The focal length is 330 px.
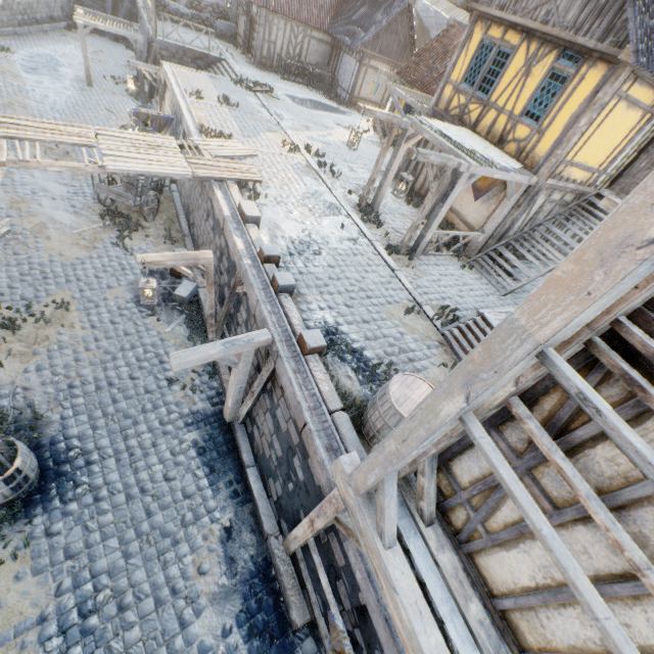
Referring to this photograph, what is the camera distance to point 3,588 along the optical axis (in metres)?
5.28

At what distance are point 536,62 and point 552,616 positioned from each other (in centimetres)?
1301

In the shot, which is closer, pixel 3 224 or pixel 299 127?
pixel 3 224

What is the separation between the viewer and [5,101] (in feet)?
50.3

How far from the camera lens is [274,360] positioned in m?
6.39

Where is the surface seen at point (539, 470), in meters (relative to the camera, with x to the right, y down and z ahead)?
(1.89, 1.28, 2.92)

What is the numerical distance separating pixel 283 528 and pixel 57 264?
33.2 feet

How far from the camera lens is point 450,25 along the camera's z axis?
17.4 m

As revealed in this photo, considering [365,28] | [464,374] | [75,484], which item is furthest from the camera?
[365,28]

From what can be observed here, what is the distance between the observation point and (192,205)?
12.1 meters

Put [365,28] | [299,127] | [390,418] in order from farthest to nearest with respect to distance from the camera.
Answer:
[365,28], [299,127], [390,418]

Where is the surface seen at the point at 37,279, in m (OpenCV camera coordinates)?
(-8.37, -1.37, 9.45)

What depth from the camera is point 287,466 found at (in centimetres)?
636

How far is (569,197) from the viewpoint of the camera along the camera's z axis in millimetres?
11219

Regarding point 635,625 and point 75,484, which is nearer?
point 635,625

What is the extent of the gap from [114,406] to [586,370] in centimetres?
893

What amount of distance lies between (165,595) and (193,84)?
19.0 meters

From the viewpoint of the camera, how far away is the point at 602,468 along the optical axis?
250cm

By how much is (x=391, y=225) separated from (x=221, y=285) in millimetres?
6259

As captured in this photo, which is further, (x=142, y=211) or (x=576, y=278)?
(x=142, y=211)

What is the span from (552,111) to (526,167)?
57.6 inches

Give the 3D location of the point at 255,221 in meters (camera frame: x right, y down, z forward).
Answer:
(-1.86, -2.76, 8.55)

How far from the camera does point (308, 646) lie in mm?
5551
